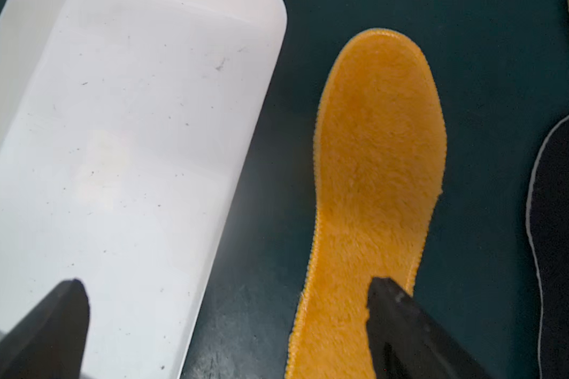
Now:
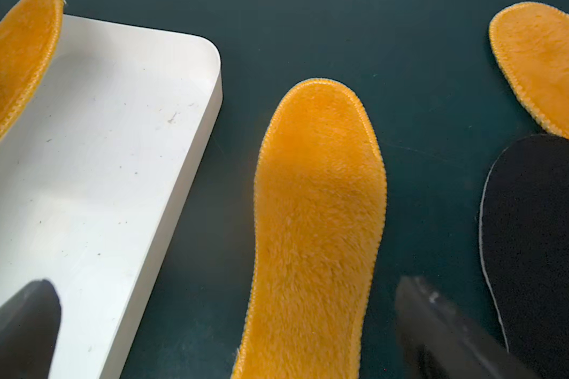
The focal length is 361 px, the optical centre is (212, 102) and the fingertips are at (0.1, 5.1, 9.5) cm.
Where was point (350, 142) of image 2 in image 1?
[413, 104]
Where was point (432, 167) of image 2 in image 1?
[490, 131]
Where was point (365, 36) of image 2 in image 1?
out of view
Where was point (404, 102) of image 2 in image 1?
[469, 58]
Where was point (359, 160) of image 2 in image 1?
[423, 124]
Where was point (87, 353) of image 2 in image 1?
[160, 293]
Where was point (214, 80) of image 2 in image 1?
[274, 31]
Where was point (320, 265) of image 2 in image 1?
[380, 224]
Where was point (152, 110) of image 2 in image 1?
[197, 54]
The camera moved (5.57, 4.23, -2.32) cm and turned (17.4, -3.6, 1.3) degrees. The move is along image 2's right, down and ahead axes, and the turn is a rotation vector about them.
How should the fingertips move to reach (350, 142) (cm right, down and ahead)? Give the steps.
Same point in image 1: (413, 104)
Lens distortion: small
Without the rotation = (413, 104) rotated by (-17.4, 3.6, -1.3) degrees = (456, 214)
Shift in x = 456 - 350 = 106 px
Pixels from centre = 456 - 212 = 244 px
Depth = (focal length × move right - pixels from centre × move ahead) / shift = (361 × 5.57 - 244 × (-2.32)) / 106 = (2010.77 - (-566.08)) / 106 = 2576.85 / 106 = 24.3 cm
Right of the camera ≈ 9.2 cm
Down from the camera ≈ 2.5 cm
Offset = (right, down, depth) - fingertips = (9.2, 2.5, 24.3) - (0.1, 5.1, 9.5) = (9.1, -2.6, 14.8) cm
Between the fingers? no
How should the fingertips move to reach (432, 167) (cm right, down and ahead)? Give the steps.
Same point in image 1: (490, 131)
Lens distortion: small
Without the rotation = (490, 131) rotated by (-17.4, 3.6, -1.3) degrees = (553, 245)
Shift in x = 553 - 432 = 121 px
Pixels from centre = 553 - 212 = 341 px
Depth = (focal length × move right - pixels from centre × move ahead) / shift = (361 × 5.57 - 341 × (-2.32)) / 121 = (2010.77 - (-791.12)) / 121 = 2801.89 / 121 = 23.2 cm
Right of the camera ≈ 14.2 cm
Down from the camera ≈ 3.9 cm
Offset = (right, down, depth) - fingertips = (14.2, 3.9, 23.2) - (0.1, 5.1, 9.5) = (14.1, -1.2, 13.7) cm
Between the fingers? no
